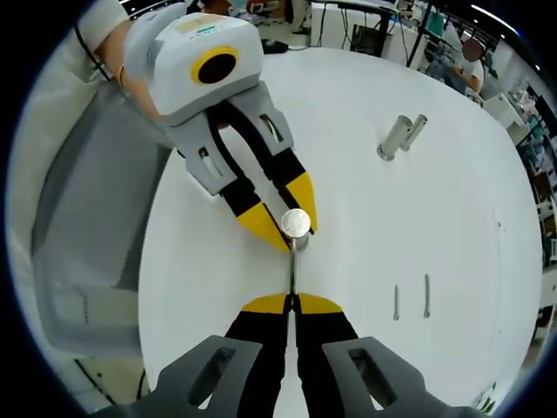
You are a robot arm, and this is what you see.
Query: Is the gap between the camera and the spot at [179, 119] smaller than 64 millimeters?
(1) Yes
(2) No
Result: 2
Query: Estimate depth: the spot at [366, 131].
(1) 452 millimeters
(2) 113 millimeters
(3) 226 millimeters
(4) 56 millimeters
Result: 3
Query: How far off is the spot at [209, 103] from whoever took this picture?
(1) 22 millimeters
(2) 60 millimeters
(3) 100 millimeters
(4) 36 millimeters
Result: 3
